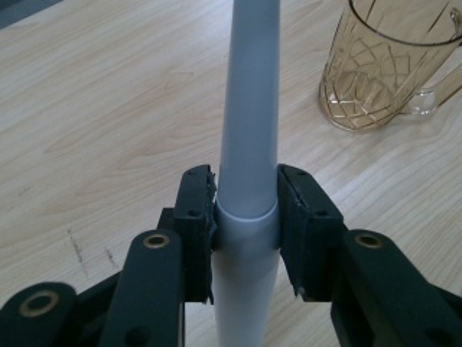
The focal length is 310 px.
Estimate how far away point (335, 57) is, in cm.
23.1
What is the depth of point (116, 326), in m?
0.05
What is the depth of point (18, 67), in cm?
32.8
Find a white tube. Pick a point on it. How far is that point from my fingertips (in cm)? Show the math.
Where the fingertips would meet: at (239, 194), depth: about 11.4 cm
White tube: at (244, 256), depth: about 9.2 cm
Ahead = object depth - fingertip depth = 9.2 - 11.4 = -2.2 cm
Right of the fingertips: about 0.0 cm
Down from the fingertips: about 1.7 cm
Total distance = sqrt(ahead^2 + right^2 + down^2) = sqrt((-2.2)^2 + 0.0^2 + 1.7^2) = 2.8 cm
